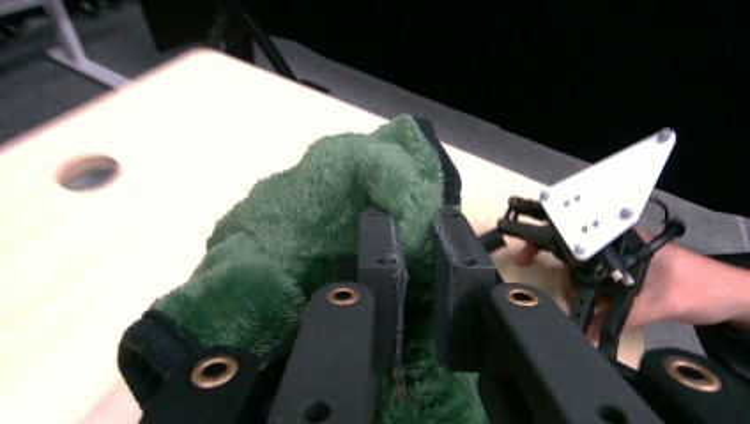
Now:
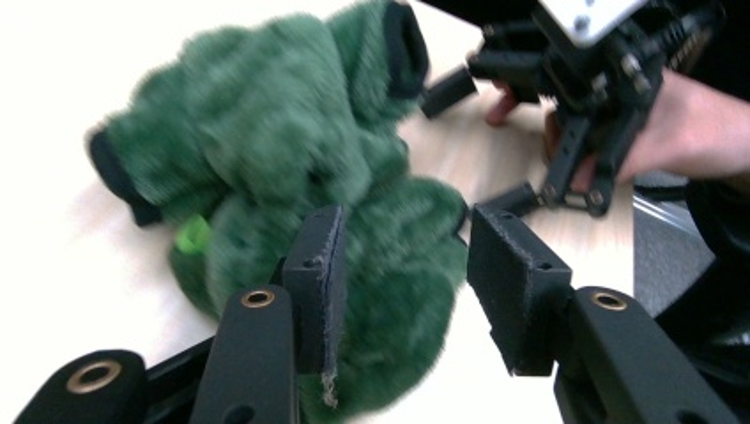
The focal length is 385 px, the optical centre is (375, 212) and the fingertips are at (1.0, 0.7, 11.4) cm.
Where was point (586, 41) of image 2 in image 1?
[583, 258]
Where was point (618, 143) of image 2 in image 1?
[617, 316]
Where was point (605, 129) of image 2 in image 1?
[606, 307]
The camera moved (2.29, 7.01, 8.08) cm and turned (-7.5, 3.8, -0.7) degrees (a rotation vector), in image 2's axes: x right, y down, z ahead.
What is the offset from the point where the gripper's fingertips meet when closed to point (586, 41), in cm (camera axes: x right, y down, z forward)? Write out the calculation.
In image 1: (583, 258)
Lens distortion: small
Corrected for the turn = (583, 258) rotated by (7.5, -3.8, 0.7) degrees = (549, 209)
Disparity in y = 209 - 41 = 168 px
Pixels from centre = 209 - 212 = -3 px
Depth = (focal length * move down - pixels from centre * move ahead) / disparity = (385 * 7.01 - (-3) * 8.08) / 168 = (2698.85 - (-24.24)) / 168 = 2723.09 / 168 = 16.2 cm
Right of the camera: about 9.0 cm
Down from the camera: about -7.3 cm
Offset = (right, down, depth) - fingertips = (9.0, -7.3, 16.2) - (1.0, 0.7, 11.4) = (8.0, -8.0, 4.8) cm
Would the fingertips close on that exact spot? no
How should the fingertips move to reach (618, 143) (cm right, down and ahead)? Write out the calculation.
In image 1: (617, 316)
Lens distortion: small
Corrected for the turn = (617, 316) rotated by (7.5, -3.8, 0.7) degrees = (576, 263)
Disparity in y = 263 - 143 = 120 px
Pixels from centre = 263 - 212 = 51 px
Depth = (focal length * move down - pixels from centre * move ahead) / disparity = (385 * 7.01 - 51 * 8.08) / 120 = (2698.85 - 412.08) / 120 = 2286.77 / 120 = 19.1 cm
Right of the camera = (x - centre x) * depth / focal length = (618 - 375) * 19.1 / 385 = 12.1 cm
Down from the camera = (y - centre y) * depth / focal length = (143 - 212) * 19.1 / 385 = -3.4 cm
Offset = (right, down, depth) - fingertips = (12.1, -3.4, 19.1) - (1.0, 0.7, 11.4) = (11.1, -4.1, 7.7) cm
Would the fingertips close on that exact spot? no
